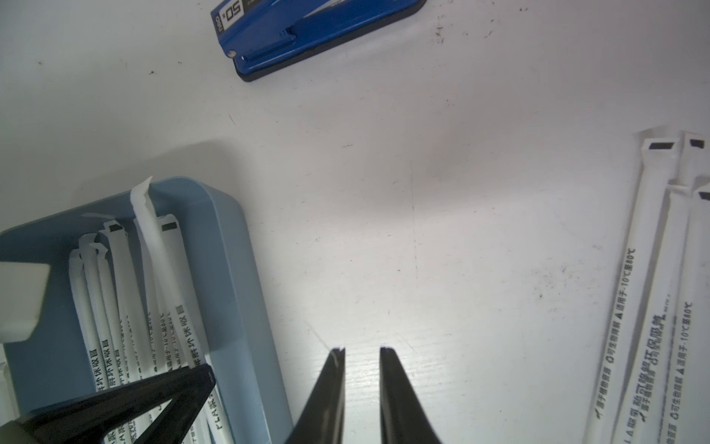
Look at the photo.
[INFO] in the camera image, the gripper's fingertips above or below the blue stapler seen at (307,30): below
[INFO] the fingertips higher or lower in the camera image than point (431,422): higher
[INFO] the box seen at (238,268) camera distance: 7 in
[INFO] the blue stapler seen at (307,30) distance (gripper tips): 8 in
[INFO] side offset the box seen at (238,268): left: 3 in
